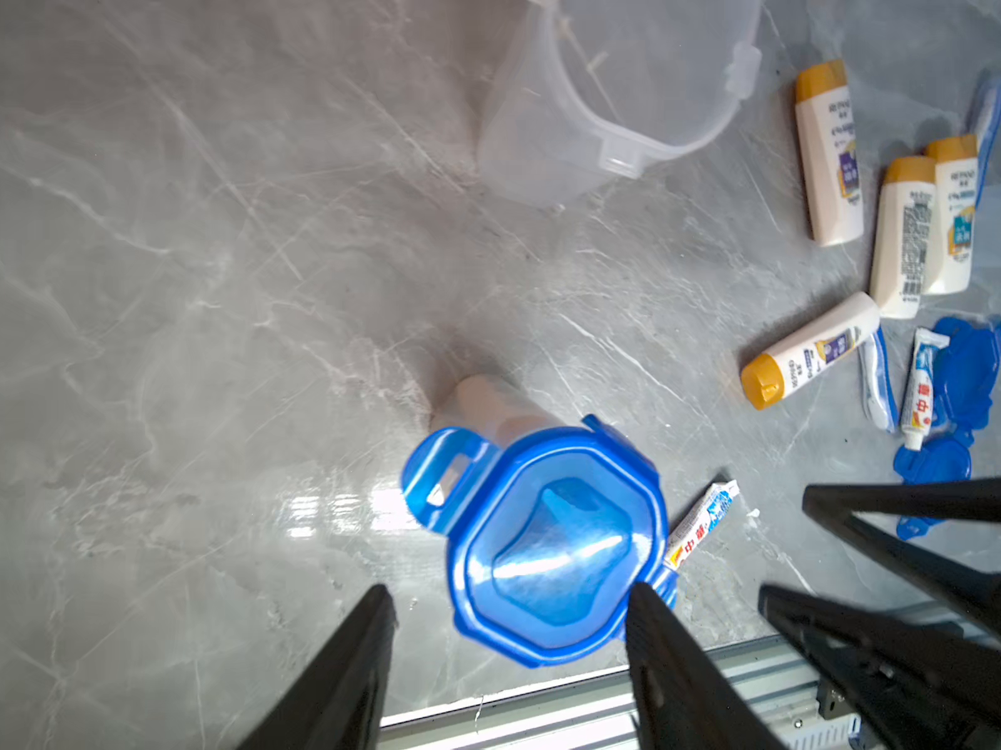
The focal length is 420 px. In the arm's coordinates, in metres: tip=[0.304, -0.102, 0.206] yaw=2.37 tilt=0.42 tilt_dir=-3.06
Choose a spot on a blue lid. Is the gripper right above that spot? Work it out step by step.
Blue lid: pixel (552, 517)
Going straight down, the gripper lands at: (474, 509)
Gap right in the picture ≈ 0.028 m
Gap up in the picture ≈ -0.006 m
Picture right, in the arm's axes = (cos(yaw), sin(yaw)) = (cos(2.37), sin(2.37)) = (-0.717, 0.697)
Picture up, in the arm's axes = (-sin(yaw), cos(yaw)) = (-0.697, -0.717)
Move = gap right · picture right + gap up · picture up = 0.028 · (-0.717, 0.697) + (-0.006) · (-0.697, -0.717) = (-0.016, 0.024) m
New position = tip + move = (0.304, -0.102) + (-0.016, 0.024) = (0.288, -0.078) m
Length of the move = √((-0.016)² + 0.024²) = 0.029 m
Lined up (within 0.02 m)? 0.029 ≥ 0.02, so no
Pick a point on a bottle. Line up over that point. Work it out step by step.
Bottle: pixel (823, 95)
Going straight down, the gripper lands at: (474, 509)
Gap right in the picture ≈ 0.278 m
Gap up in the picture ≈ 0.196 m
Picture right, in the arm's axes = (cos(yaw), sin(yaw)) = (cos(2.37), sin(2.37)) = (-0.717, 0.697)
Picture up, in the arm's axes = (-sin(yaw), cos(yaw)) = (-0.697, -0.717)
Move = gap right · picture right + gap up · picture up = 0.278 · (-0.717, 0.697) + 0.196 · (-0.697, -0.717) = (-0.336, 0.053) m
New position = tip + move = (0.304, -0.102) + (-0.336, 0.053) = (-0.032, -0.049) m
Length of the move = √((-0.336)² + 0.053²) = 0.340 m
Already lined up (within 0.02 m)? 0.340 ≥ 0.02, so no
